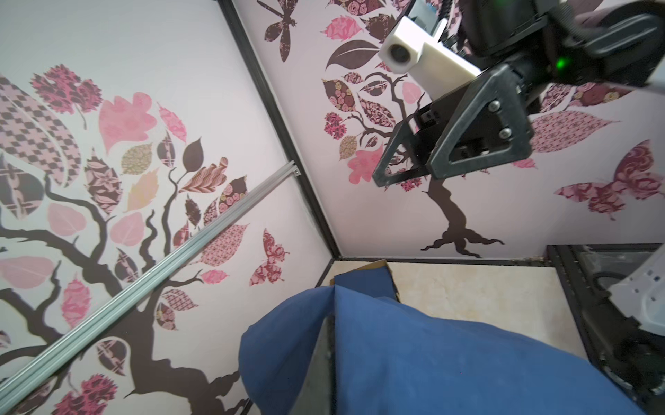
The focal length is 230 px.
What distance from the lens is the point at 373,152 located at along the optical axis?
29.69 inches

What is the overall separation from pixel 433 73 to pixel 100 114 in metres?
0.611

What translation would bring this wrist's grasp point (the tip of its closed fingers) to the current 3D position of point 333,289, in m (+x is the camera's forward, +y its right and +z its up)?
(0.017, 0.000, 0.009)

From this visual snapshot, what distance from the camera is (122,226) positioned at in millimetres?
476

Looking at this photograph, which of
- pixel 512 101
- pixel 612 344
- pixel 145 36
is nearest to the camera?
pixel 512 101

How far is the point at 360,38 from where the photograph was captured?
0.617 meters

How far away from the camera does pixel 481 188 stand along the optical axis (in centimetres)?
66.7

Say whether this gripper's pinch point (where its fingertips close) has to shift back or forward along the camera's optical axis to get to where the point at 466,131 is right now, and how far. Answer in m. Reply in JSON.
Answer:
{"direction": "forward", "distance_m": 0.108}

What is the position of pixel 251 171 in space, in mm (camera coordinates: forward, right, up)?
(758, -277, 82)

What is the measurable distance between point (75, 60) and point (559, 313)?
110.7 cm

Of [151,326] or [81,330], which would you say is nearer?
[81,330]

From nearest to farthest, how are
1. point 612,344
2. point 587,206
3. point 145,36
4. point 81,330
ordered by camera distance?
point 612,344, point 81,330, point 145,36, point 587,206

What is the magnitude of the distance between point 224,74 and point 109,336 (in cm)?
65.7

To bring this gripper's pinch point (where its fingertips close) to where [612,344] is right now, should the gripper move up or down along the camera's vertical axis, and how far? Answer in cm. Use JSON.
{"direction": "down", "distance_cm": 16.6}

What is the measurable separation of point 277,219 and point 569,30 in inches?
31.17

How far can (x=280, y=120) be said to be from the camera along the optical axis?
0.839 m

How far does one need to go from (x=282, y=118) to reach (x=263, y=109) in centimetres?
7.1

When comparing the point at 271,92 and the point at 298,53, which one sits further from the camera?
the point at 271,92

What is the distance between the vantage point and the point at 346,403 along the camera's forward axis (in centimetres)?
5.7

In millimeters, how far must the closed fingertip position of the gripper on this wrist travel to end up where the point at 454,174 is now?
137

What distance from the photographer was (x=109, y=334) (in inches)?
17.64

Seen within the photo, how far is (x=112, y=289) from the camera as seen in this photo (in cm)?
45.4

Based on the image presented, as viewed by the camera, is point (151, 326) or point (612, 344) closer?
point (612, 344)

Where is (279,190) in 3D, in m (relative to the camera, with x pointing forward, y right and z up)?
(0.858, -0.210, 0.027)

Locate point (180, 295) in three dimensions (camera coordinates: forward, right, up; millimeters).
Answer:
(558, -374, -221)

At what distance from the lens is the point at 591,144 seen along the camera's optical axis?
52.2cm

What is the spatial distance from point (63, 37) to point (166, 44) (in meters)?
0.182
